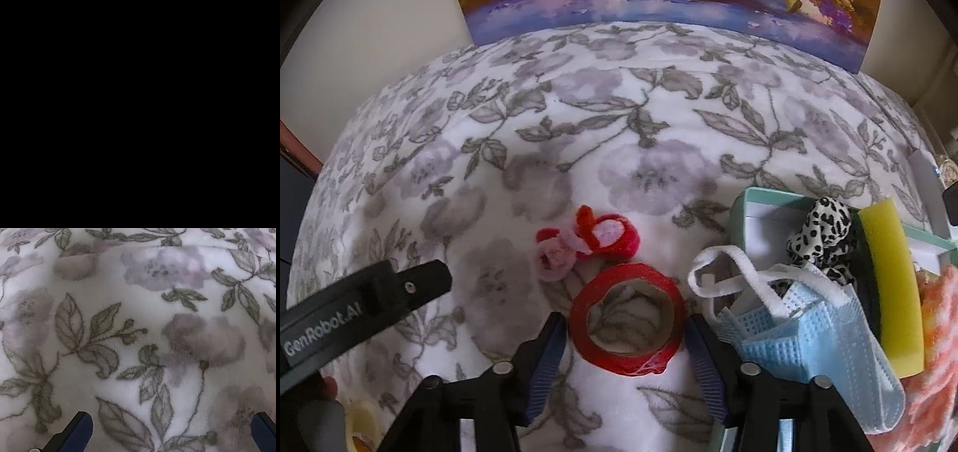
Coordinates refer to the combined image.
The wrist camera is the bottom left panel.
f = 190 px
> I need to know: is the flowered blanket at (x=171, y=332) over 30 cm from the camera?
no
> Looking at this photo, is the surface at (x=225, y=413) or the surface at (x=120, y=288) farther from where the picture was taken?
the surface at (x=120, y=288)
> Find which of the surface at (x=163, y=235) and the surface at (x=264, y=359) lies farther from the camera.
the surface at (x=163, y=235)
